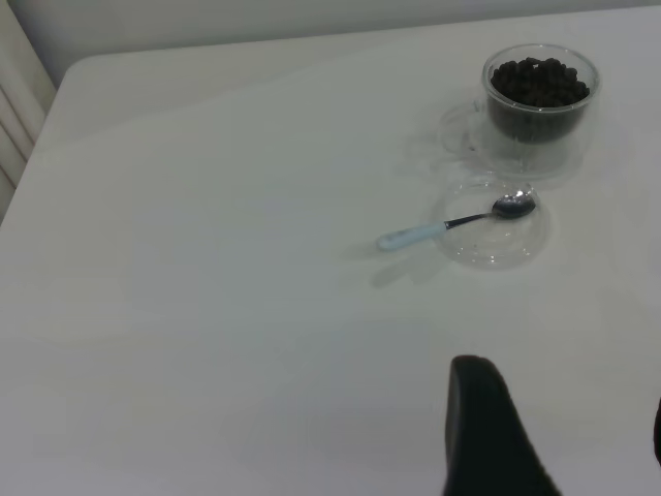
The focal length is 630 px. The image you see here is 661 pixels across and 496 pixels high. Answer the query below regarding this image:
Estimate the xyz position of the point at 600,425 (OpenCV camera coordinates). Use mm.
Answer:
(159, 103, 387)

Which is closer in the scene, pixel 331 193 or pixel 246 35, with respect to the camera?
pixel 331 193

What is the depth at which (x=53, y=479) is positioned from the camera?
0.392 metres

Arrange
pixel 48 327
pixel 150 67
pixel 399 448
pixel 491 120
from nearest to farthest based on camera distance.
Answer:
pixel 399 448 → pixel 48 327 → pixel 491 120 → pixel 150 67

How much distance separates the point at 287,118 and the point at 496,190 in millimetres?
207

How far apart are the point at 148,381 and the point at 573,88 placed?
14.77 inches

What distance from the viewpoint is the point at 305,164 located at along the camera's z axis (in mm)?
553

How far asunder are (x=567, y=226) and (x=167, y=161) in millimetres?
344

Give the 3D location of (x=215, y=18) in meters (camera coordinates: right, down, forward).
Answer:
(-0.128, -0.248, 0.666)

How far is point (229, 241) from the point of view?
1.652ft

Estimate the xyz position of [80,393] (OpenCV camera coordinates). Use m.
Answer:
(-0.173, 0.093, 0.429)

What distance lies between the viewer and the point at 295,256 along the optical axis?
489 mm

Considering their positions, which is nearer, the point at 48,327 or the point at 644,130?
the point at 48,327

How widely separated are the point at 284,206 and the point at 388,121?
13.5 cm

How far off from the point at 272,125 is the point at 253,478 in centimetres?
33.0

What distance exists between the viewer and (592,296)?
0.447m

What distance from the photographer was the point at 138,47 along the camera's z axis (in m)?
0.686

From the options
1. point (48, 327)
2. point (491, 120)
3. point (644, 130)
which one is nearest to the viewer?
point (48, 327)

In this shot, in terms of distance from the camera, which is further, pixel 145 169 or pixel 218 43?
pixel 218 43

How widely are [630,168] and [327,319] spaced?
0.281 m

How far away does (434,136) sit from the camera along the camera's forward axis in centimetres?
56.3

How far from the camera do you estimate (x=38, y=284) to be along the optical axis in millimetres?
491

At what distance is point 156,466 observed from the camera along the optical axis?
39.2 cm
